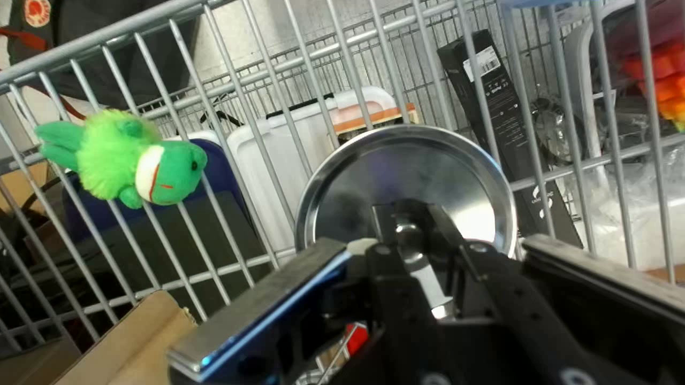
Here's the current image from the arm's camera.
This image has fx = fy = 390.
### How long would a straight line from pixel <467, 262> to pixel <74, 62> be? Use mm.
234

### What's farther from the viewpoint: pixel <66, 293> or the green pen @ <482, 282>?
no green pen in this image

